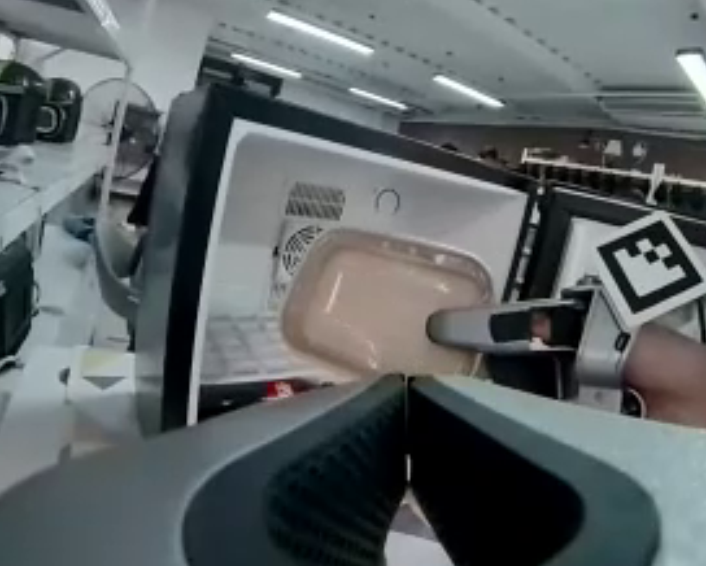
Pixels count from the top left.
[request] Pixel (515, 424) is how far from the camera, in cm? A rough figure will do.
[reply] 8 cm
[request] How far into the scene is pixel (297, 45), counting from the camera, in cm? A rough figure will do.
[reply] 408 cm
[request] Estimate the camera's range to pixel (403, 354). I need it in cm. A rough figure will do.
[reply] 30 cm
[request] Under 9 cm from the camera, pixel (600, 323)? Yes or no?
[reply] no
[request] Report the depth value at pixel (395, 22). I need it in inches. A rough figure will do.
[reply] 137 in
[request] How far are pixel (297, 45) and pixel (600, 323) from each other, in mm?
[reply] 4855 mm
